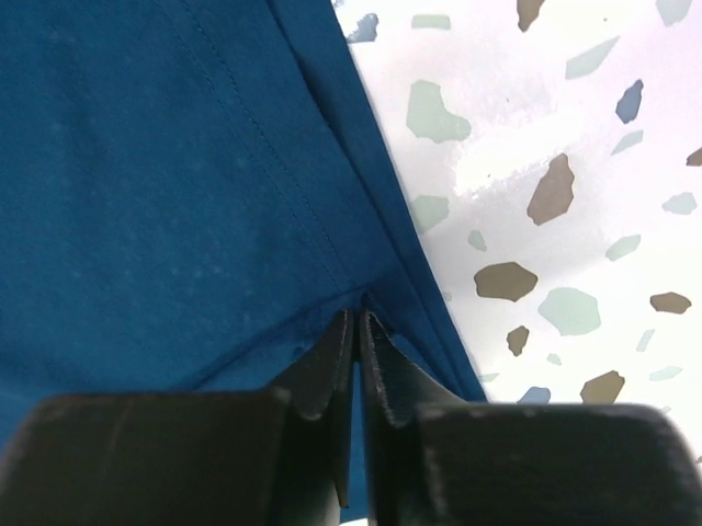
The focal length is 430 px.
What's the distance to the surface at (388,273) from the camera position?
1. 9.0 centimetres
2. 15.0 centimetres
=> 2.
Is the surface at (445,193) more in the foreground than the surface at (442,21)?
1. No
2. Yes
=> 1.
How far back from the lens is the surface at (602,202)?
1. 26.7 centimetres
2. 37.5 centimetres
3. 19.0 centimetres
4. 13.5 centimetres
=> 4.
